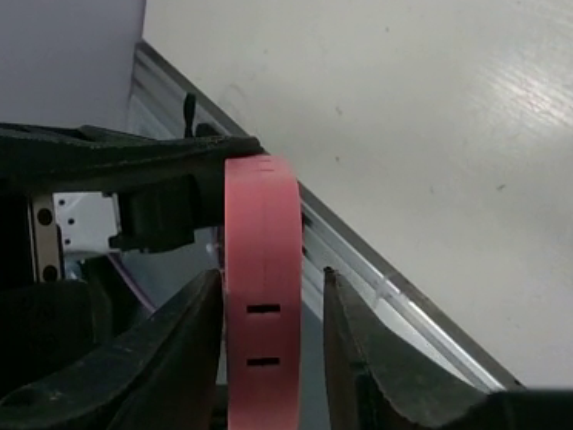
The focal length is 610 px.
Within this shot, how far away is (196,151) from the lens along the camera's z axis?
165mm

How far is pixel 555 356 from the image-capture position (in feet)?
1.26

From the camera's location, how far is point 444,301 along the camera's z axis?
1.477 feet

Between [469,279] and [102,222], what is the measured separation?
12.01 inches

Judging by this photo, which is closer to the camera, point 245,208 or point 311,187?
point 245,208

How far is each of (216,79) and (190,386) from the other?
1.917 ft

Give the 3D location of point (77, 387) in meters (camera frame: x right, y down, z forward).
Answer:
(-0.026, 0.022, 0.077)

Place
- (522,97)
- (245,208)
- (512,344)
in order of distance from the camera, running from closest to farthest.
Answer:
(245,208) < (522,97) < (512,344)

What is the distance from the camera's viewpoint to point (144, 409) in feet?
0.27

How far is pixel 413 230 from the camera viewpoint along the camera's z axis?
464 mm

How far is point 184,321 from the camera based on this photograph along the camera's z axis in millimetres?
108

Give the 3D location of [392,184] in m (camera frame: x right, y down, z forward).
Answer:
(0.083, -0.024, 0.475)

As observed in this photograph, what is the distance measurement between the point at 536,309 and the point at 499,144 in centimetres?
10.9

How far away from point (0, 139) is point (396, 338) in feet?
0.38

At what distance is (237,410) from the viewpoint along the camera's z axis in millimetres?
142

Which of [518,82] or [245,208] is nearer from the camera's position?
[245,208]

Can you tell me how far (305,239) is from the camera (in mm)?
574

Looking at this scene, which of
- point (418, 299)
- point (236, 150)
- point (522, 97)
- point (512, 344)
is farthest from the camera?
point (418, 299)

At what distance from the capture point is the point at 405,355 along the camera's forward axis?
9.0cm

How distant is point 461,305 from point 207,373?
1.117ft

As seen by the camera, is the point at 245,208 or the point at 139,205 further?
the point at 139,205

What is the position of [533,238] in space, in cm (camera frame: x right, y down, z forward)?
(15.7, 1.5, 38.3)

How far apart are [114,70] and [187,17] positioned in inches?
6.51
